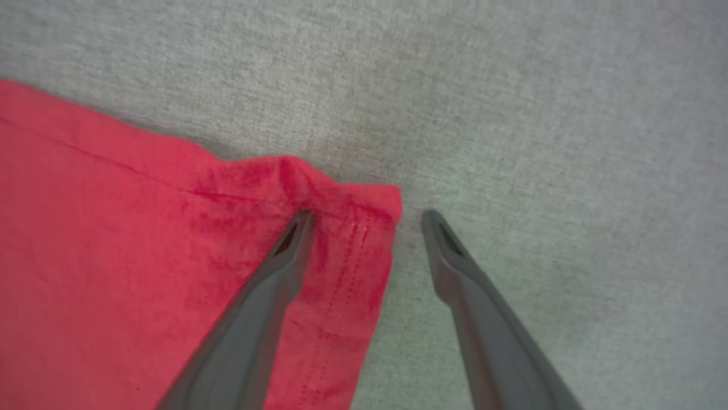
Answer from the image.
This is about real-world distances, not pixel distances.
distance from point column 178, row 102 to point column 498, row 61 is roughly 107 mm
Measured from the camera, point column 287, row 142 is 92 mm away.
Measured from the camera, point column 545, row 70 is 97 mm away.
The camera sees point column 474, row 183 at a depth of 100 mm.
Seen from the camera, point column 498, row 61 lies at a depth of 95 mm.
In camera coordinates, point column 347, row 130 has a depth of 93 mm.
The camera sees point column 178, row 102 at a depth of 87 mm.
